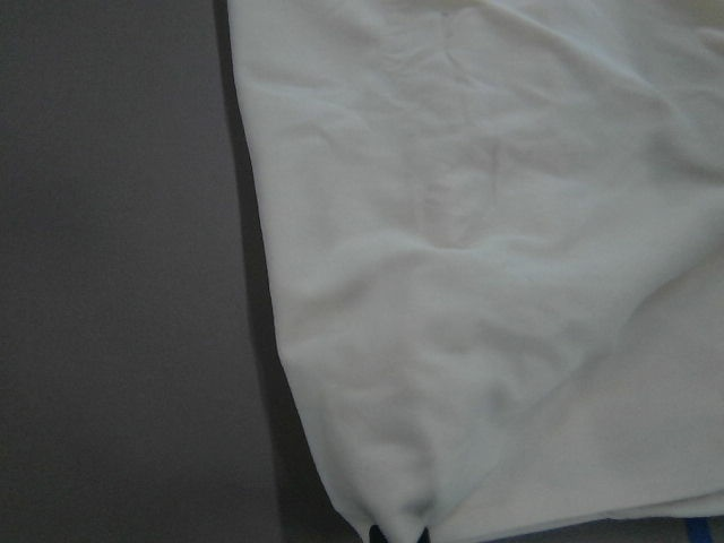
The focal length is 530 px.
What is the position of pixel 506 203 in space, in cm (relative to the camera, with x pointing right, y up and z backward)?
(5.5, 2.8, -20.3)

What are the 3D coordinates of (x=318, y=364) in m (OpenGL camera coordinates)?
(-0.014, -0.028, -0.163)

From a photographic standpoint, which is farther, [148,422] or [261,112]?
[261,112]

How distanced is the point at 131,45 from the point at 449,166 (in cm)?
12.8

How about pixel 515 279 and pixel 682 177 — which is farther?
pixel 682 177

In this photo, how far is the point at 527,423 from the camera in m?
0.178

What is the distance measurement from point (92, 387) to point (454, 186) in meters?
0.143

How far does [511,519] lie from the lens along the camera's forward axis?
0.170 m

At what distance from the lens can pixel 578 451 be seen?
0.599 feet

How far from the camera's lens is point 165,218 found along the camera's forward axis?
18.3 centimetres

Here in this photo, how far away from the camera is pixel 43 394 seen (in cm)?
16.2

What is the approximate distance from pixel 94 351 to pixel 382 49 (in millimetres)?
157

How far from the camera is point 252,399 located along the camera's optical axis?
17.4 cm

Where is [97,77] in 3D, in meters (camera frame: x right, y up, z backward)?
(-0.096, 0.072, -0.191)

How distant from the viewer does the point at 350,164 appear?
0.196 m

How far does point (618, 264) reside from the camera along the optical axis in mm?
198

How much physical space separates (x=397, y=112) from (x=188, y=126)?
8.0 cm

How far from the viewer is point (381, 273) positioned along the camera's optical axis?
0.178m

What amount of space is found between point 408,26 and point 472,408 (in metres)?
0.158

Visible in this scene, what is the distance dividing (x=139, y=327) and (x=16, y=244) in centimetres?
4.8

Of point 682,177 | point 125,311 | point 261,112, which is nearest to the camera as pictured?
point 125,311

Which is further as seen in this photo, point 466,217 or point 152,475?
point 466,217

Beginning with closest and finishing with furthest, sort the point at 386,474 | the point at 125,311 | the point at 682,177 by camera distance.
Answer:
1. the point at 386,474
2. the point at 125,311
3. the point at 682,177
